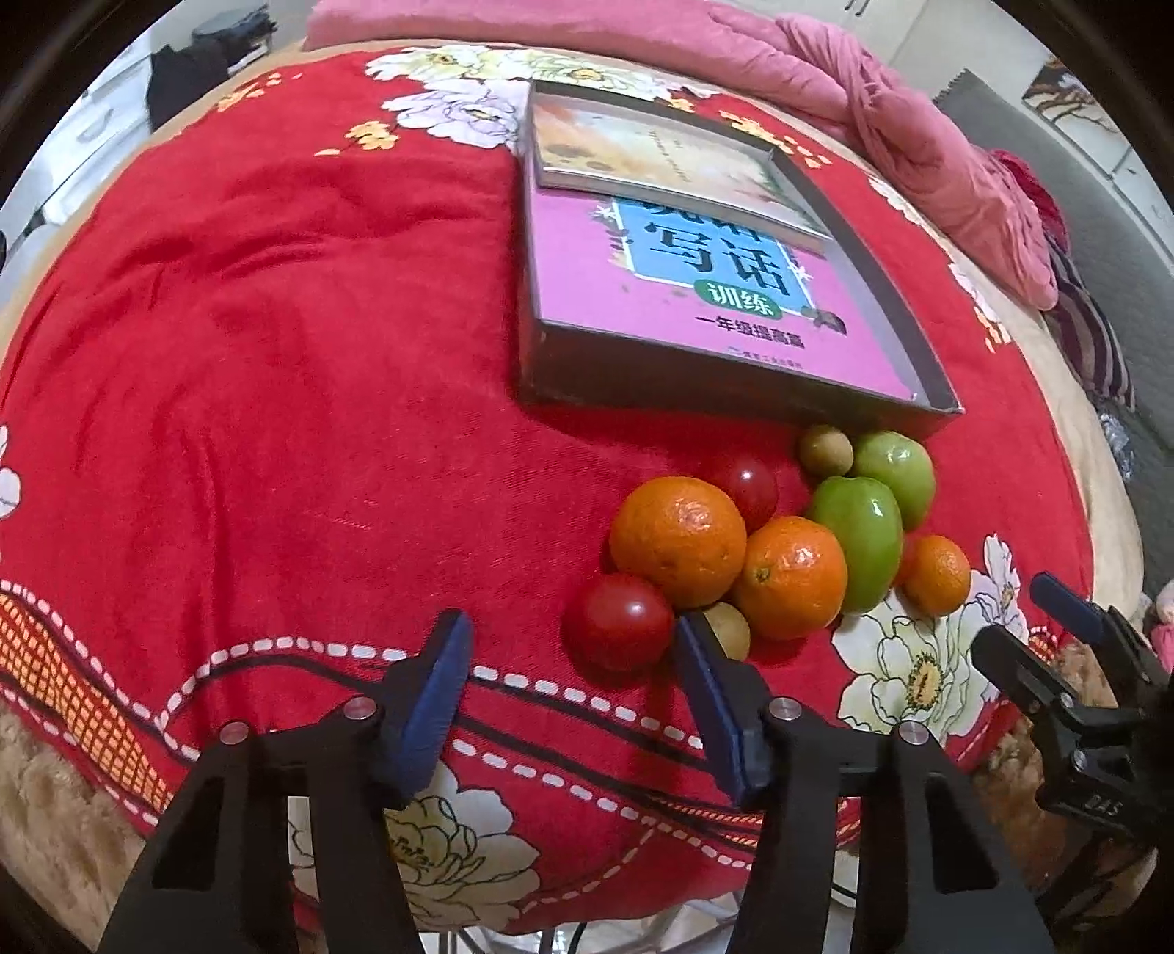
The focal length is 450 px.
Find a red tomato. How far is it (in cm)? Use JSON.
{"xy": [617, 624], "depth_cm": 11.8}
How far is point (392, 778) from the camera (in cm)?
6.1
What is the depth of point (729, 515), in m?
0.13
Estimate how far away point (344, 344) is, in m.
0.14
